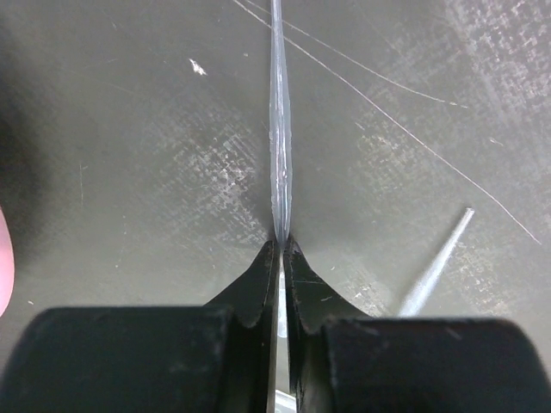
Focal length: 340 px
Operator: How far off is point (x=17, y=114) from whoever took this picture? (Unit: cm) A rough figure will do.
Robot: 13 cm
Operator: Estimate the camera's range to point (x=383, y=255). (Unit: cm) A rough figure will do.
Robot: 15 cm
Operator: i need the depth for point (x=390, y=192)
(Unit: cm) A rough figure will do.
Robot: 13 cm
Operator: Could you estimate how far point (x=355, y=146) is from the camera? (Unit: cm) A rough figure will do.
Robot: 12 cm
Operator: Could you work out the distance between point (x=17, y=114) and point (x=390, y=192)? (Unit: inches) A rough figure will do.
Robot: 6 in
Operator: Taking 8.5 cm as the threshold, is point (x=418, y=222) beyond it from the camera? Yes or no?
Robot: yes
